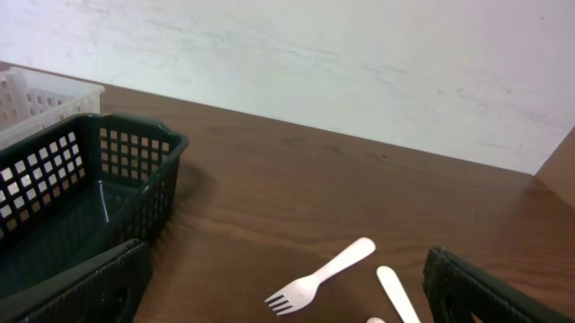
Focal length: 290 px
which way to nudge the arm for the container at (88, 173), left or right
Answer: Left.
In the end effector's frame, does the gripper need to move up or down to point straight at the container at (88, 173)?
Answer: Down.
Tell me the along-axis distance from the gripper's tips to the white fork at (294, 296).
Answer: Approximately 122 millimetres.
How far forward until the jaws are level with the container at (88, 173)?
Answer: Approximately 226 millimetres.
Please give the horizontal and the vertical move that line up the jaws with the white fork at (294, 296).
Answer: 8 millimetres to the right, 157 millimetres down.
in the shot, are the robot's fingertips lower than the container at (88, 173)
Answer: Yes.
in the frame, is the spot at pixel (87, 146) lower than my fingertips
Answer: No.
